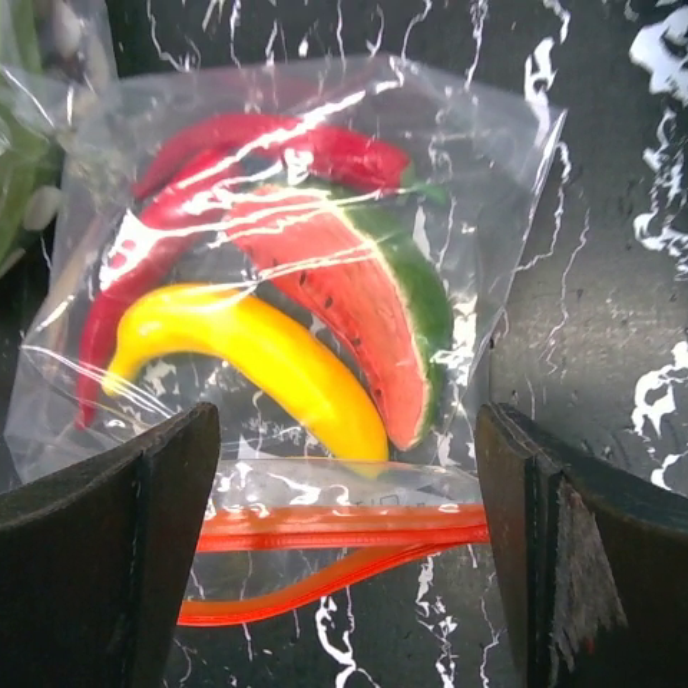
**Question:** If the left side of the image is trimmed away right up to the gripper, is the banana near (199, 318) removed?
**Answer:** yes

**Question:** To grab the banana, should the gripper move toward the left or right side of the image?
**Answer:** left

